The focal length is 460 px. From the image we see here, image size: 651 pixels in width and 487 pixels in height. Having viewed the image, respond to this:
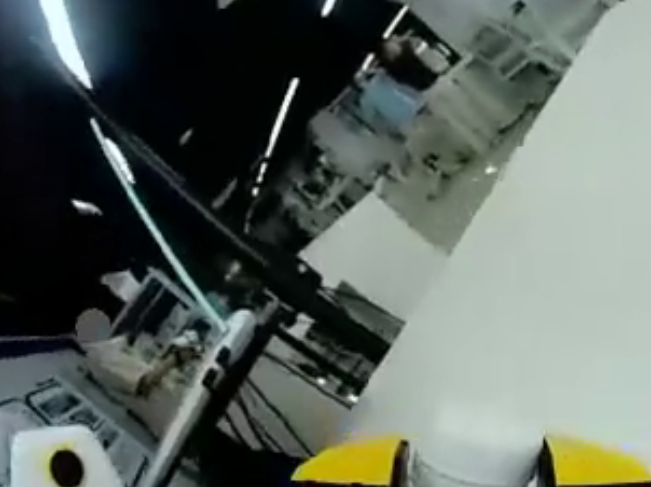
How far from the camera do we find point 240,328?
40.3cm

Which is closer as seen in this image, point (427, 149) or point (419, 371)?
point (419, 371)

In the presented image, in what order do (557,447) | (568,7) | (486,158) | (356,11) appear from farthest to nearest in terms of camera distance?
1. (356,11)
2. (486,158)
3. (568,7)
4. (557,447)

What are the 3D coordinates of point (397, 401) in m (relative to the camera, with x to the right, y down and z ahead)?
(0.059, 0.141, 0.386)

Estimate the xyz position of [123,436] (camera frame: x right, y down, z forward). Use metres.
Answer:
(-2.050, 1.766, 3.785)

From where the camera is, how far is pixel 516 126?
3633 millimetres

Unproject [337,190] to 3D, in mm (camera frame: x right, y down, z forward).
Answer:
(134, -619, 5374)

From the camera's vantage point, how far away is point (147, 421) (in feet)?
14.02

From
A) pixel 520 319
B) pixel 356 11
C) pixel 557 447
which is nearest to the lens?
pixel 557 447

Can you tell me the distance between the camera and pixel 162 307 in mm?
4802

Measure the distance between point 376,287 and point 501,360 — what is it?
5.309ft

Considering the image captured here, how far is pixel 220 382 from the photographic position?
0.39m

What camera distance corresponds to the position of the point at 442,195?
4.16 metres

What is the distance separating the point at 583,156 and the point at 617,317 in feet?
0.77

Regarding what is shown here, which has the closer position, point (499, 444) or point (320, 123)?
point (499, 444)

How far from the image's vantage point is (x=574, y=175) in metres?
0.37

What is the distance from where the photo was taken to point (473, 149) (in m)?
4.21

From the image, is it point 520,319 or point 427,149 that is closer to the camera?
point 520,319

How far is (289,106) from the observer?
527.0 cm

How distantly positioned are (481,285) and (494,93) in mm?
3750

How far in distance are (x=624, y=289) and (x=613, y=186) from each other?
12.1 cm

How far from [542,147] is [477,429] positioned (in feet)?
1.60

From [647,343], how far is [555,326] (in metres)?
0.08
